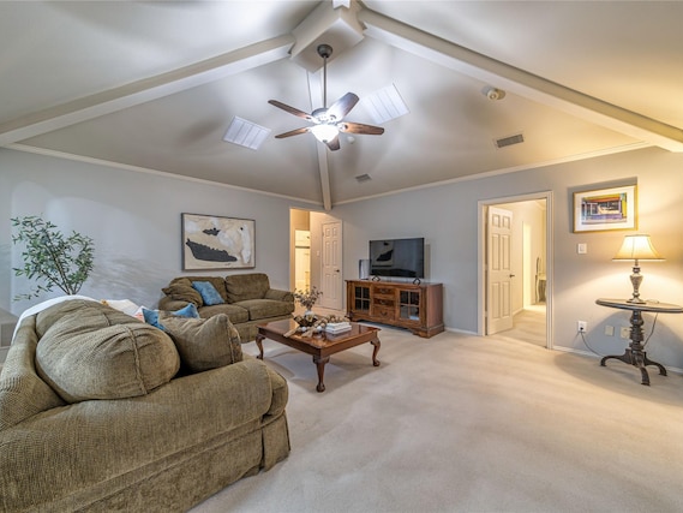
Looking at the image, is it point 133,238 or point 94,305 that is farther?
point 133,238

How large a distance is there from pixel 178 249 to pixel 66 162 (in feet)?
5.42

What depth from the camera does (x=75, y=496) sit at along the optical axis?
3.74 feet

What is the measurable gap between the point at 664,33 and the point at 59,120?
4.75 metres

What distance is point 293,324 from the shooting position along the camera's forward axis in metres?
3.42

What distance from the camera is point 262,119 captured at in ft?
13.0

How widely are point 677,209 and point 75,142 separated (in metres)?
6.72

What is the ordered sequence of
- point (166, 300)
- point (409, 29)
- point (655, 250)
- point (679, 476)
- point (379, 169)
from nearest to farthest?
point (679, 476)
point (409, 29)
point (655, 250)
point (166, 300)
point (379, 169)

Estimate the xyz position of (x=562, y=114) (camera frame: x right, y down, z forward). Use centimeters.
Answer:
(232, -149, 315)

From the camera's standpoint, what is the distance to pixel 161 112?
138 inches

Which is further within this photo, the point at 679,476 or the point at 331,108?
the point at 331,108

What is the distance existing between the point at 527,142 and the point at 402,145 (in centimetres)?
155

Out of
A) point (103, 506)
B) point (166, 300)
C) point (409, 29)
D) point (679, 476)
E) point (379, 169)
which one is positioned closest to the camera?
point (103, 506)

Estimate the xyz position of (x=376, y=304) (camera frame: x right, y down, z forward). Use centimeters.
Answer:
(60, 82, 513)

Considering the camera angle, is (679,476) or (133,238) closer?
(679,476)

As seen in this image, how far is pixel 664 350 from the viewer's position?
3.09 m

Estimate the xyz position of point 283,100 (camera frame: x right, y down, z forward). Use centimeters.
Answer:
(-70, -190, 367)

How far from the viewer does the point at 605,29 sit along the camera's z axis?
6.19ft

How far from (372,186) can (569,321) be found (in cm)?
358

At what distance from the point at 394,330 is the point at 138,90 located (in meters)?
4.32

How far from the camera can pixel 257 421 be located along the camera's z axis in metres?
1.68

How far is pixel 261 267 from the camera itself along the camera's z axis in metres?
5.65

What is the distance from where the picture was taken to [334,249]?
264 inches
